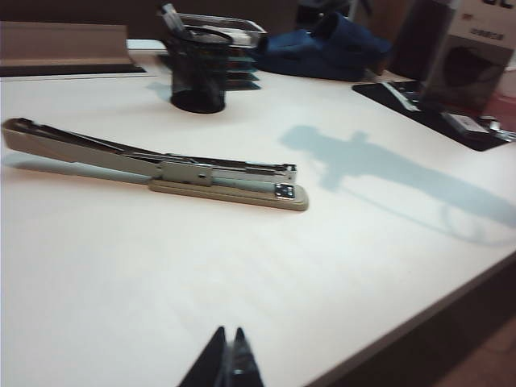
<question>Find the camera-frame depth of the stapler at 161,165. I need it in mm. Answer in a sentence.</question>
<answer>The stapler at 161,165 appears at a camera distance of 355 millimetres.</answer>
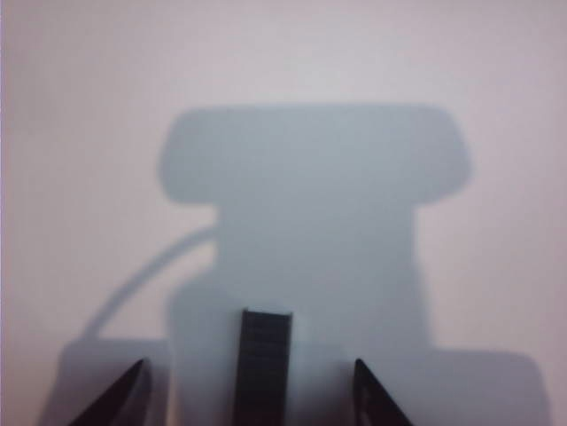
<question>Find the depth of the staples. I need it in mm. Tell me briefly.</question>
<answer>The staples appear at a camera distance of 98 millimetres.</answer>
